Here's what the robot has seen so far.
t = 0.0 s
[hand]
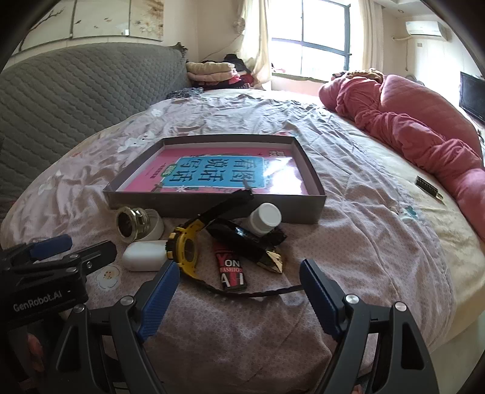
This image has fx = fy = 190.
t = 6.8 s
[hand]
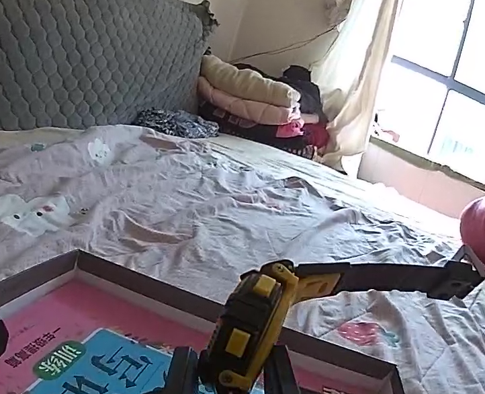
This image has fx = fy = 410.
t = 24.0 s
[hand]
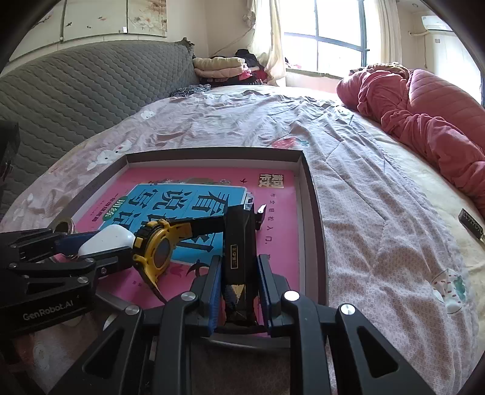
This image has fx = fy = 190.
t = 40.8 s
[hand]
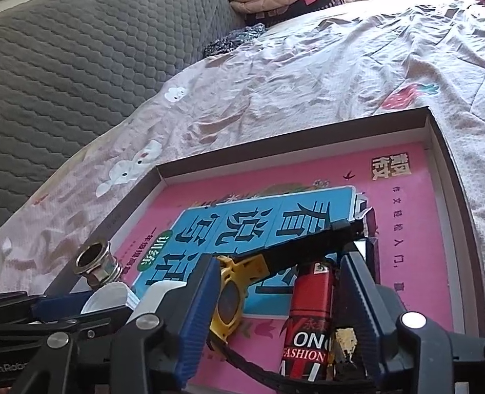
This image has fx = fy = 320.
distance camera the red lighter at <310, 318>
14.0 cm
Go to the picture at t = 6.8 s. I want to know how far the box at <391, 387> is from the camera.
29.2 cm
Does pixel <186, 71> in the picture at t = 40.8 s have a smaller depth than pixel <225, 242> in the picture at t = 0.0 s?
no
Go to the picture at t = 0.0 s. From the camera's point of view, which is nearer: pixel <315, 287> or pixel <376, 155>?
pixel <315, 287>
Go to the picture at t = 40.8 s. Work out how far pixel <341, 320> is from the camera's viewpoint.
12.0 cm
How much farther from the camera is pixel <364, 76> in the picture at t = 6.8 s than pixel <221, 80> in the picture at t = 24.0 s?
109.3 cm
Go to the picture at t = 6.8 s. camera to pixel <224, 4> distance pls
250.5 cm
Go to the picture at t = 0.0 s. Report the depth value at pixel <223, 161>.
33.6 cm
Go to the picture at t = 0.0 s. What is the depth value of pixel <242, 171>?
30.4 cm
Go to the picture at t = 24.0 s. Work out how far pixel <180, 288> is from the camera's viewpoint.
12.6 cm
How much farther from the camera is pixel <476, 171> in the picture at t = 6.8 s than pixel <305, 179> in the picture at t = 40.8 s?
267.2 cm
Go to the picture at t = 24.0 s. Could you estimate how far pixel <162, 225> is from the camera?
12.5 cm
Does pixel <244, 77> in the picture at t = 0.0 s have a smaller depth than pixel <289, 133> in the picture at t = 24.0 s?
no
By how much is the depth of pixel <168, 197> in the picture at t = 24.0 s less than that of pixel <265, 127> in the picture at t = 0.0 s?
30.2 cm
